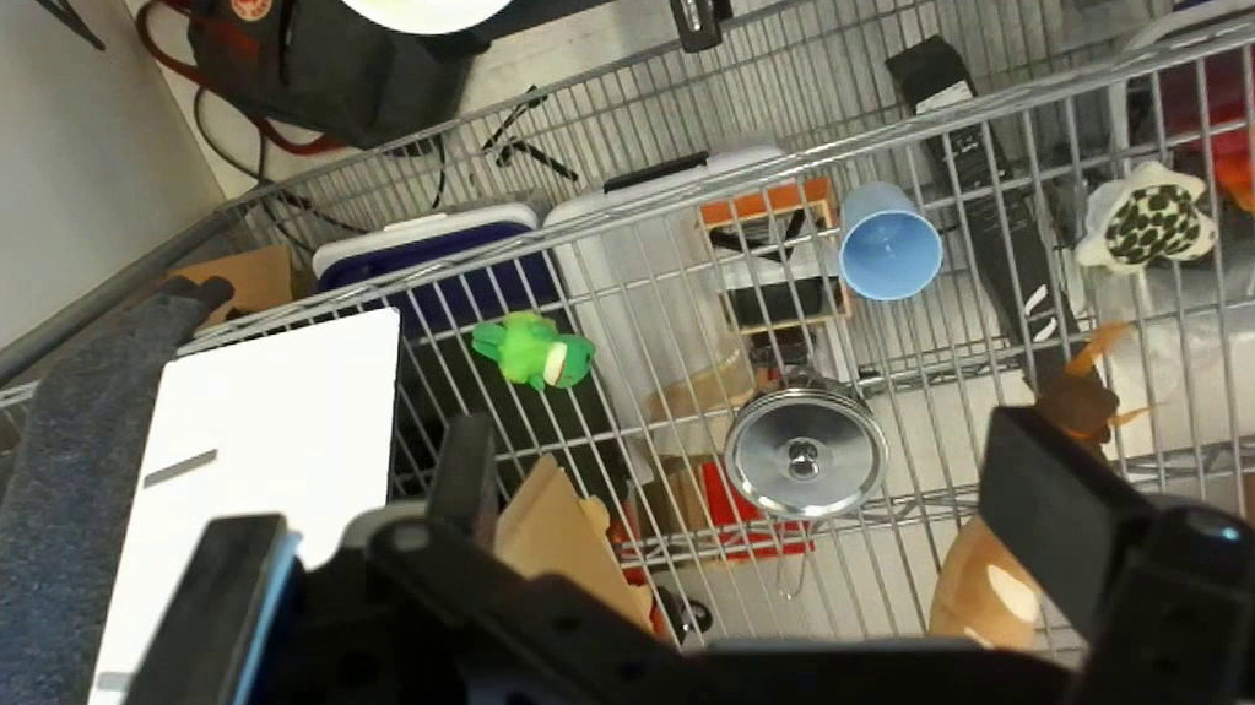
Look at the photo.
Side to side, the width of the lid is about 101 mm.
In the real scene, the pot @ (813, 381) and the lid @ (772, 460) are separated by 59 mm, point to point.
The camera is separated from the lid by 585 mm.
